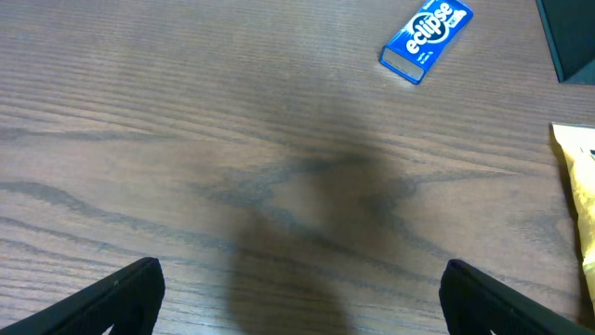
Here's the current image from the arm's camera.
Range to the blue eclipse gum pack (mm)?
226 millimetres
